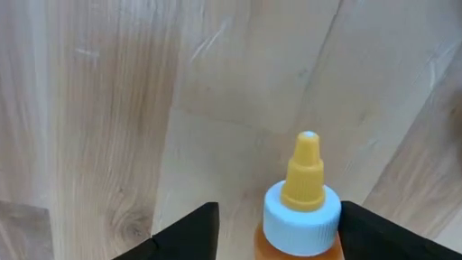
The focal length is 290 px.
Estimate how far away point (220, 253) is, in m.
0.143
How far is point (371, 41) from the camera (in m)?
0.090
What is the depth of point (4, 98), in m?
0.096
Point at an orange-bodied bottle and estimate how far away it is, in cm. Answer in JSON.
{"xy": [297, 242], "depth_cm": 9.4}
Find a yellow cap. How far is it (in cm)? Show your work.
Location: (302, 195)
Endpoints: (302, 133), (302, 210)
Size in pixels = 210 − 133 = 77 px
Actual size ≈ 2.5 cm
Depth = focal length × actual size ÷ size in pixels = 290 × 2.5 ÷ 77 = 9.4 cm
